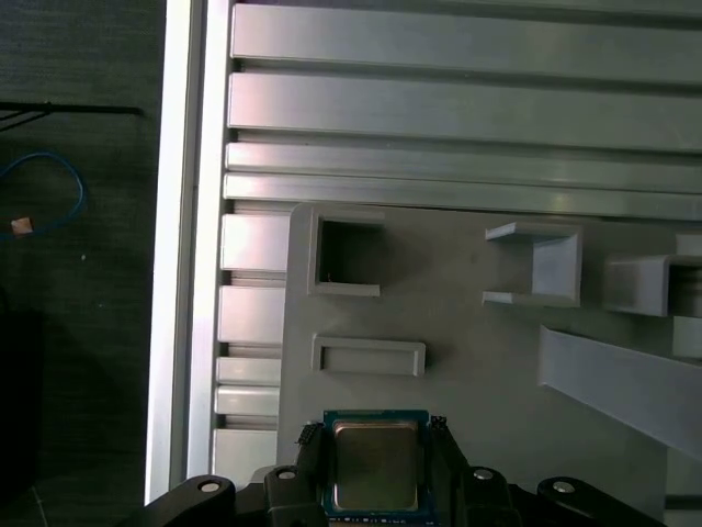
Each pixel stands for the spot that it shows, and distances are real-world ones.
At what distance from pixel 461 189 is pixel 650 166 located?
113mm

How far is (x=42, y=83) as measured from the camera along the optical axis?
1.09 m

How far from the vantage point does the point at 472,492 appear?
0.332 feet

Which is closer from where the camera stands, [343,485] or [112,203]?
[343,485]

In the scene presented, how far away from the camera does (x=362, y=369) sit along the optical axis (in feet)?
0.74

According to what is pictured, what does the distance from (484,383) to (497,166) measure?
12.2 cm

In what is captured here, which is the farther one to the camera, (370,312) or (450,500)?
(370,312)

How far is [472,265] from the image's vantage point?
0.24m

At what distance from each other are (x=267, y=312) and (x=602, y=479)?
0.686 feet

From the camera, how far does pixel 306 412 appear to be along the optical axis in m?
0.23

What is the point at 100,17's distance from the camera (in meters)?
1.09

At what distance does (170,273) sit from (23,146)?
3.797ft

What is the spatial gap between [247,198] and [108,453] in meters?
1.10

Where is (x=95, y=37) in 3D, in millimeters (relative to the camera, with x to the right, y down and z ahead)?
(-648, -586, 1088)

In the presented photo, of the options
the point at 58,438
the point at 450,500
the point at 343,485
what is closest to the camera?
the point at 450,500

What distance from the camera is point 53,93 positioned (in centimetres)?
108.9

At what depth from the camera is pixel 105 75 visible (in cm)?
108.9

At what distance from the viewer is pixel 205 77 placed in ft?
0.79

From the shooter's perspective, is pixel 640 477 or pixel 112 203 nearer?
pixel 640 477

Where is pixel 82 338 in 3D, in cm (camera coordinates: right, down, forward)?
(-66.7, 17.3, 106.7)

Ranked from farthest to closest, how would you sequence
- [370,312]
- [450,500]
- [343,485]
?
[370,312], [343,485], [450,500]

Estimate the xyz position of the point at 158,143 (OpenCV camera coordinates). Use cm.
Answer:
(-48.6, -31.6, 108.6)

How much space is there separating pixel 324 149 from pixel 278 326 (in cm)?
10.2
